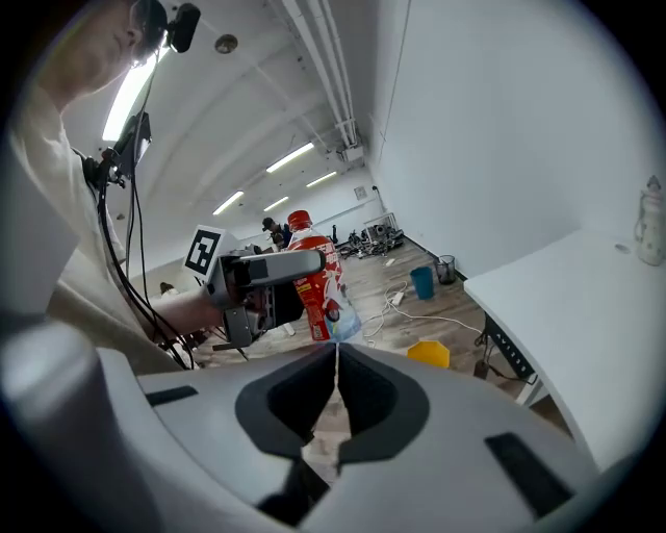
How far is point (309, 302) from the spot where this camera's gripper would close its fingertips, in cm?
6.7

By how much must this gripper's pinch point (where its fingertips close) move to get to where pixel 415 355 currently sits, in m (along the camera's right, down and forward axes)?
(0.488, 0.472, 0.712)

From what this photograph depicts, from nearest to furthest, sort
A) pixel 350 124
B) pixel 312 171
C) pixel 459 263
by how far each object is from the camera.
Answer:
pixel 459 263
pixel 350 124
pixel 312 171

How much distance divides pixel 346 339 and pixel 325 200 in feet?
20.557

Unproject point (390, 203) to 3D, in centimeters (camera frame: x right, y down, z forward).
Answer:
(156.3, -185.9, 416.5)

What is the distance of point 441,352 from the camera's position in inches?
28.64

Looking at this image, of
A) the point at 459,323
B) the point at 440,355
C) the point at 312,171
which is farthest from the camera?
the point at 312,171

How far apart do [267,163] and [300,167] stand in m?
1.232

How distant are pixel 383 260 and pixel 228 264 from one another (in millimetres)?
3295

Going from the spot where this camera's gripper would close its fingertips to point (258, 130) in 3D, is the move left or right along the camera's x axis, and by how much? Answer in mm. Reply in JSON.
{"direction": "left", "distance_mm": 1650}

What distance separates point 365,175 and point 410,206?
12.135 feet

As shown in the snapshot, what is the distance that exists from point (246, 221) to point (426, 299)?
19.983 feet

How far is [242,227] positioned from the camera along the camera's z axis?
5.194 m

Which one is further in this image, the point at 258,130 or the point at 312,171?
the point at 312,171

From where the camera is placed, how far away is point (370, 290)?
7.506ft

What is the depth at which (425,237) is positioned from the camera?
246.6 cm

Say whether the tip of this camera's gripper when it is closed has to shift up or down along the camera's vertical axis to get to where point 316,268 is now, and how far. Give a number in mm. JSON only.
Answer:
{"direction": "up", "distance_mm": 53}

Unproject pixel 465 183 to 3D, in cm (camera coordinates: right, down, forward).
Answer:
(98.4, -64.5, 90.5)

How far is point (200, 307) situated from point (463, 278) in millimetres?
2056

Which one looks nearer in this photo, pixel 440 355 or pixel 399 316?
pixel 440 355

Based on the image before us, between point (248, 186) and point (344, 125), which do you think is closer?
point (344, 125)

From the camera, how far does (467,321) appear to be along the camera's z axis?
1.032m

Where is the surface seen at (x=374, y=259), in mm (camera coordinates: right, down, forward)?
(885, -204, 3580)

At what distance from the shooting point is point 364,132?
10.503ft

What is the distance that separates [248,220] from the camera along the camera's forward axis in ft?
17.532

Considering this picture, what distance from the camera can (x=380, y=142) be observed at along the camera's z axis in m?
2.519

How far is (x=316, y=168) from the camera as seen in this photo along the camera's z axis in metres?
5.123
